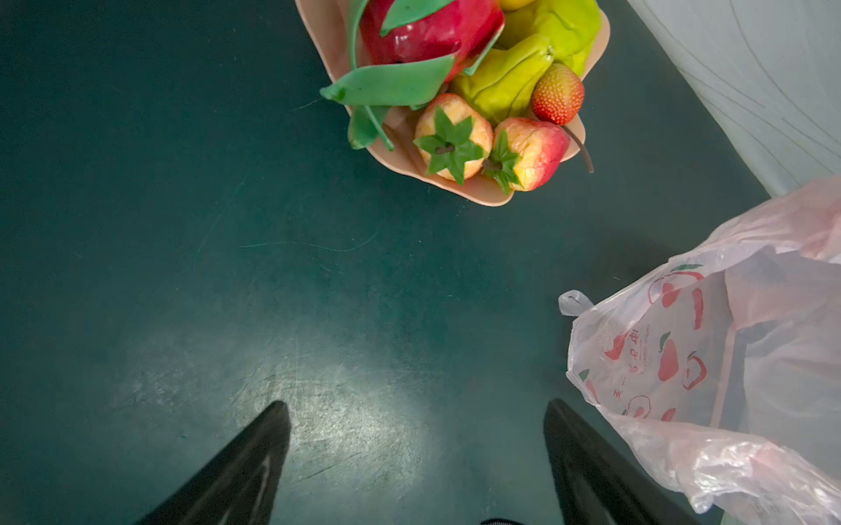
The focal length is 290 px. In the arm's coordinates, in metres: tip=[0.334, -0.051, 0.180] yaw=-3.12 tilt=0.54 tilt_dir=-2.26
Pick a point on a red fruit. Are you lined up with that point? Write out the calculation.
Red fruit: at (462, 26)
Spot straight below the gripper: (342, 306)
Error right in the image: about 0.058 m
Error up in the image: about 0.170 m
Image right, in the arm's axes = (cos(yaw), sin(yaw)) = (cos(-3.12), sin(-3.12)) = (-1.000, -0.022)
Image up, in the arm's axes = (-sin(yaw), cos(yaw)) = (0.022, -1.000)
Move = error right * image right + error up * image up = 0.058 * (-1.000, -0.022) + 0.170 * (0.022, -1.000) = (-0.054, -0.171) m
New position = tip + move = (0.334, -0.051) + (-0.054, -0.171) = (0.280, -0.222) m
Distance to move = sqrt((-0.054)^2 + (-0.171)^2) = 0.179 m
Lined up (within 0.02 m)? 0.179 >= 0.02, so no
